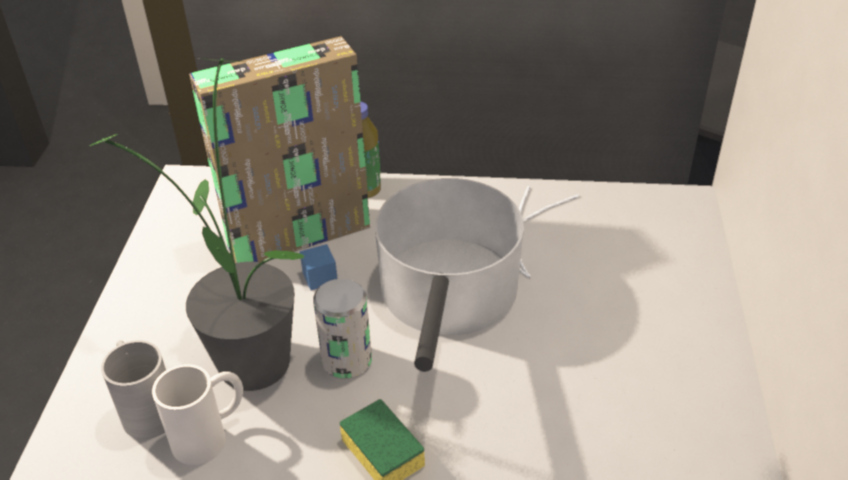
- Does the block @ column 318, row 266 sit beyond the 3 metres mark from the camera? Yes or no?
- No.
- farther from camera: point column 742, row 459 than point column 434, row 169? Yes or no?
- No.
- depth from camera for the can @ column 343, row 328
Tell me briefly.
- The z-distance from the camera to the can @ column 343, row 328 is 1.12 metres.
- Can you tell how far the box @ column 287, row 147 is from the camera? Tell me briefly.
- The range from the camera to the box @ column 287, row 147 is 1.25 metres.
- Checking: how far is the mug @ column 137, row 394 from my camera right now? Tell me briefly.
- The mug @ column 137, row 394 lies at roughly 1.07 metres from the camera.
